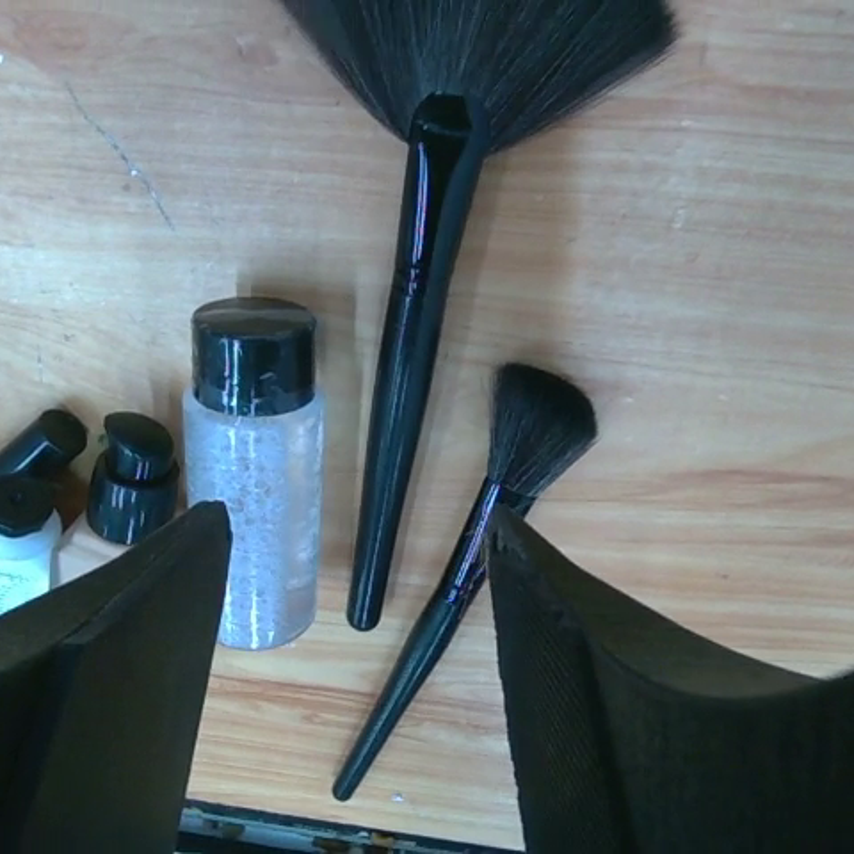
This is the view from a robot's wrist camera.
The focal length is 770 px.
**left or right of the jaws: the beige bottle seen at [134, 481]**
Left, judging by the image.

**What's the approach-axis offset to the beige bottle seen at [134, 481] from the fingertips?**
Still 0.037 m.

